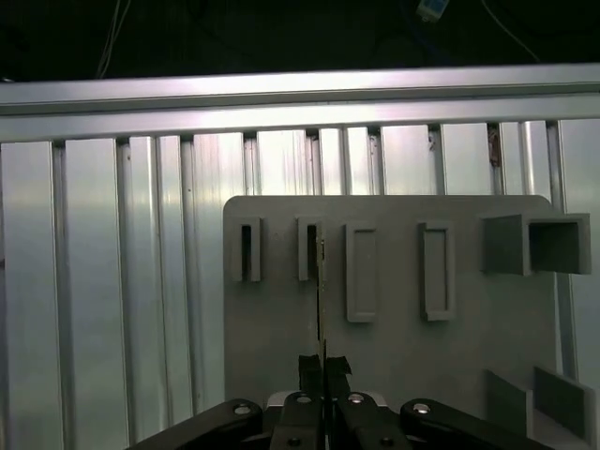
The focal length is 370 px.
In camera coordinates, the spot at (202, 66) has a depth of 41.8 inches.
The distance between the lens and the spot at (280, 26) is 42.2 inches.
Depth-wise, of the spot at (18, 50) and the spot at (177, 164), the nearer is the spot at (177, 164).
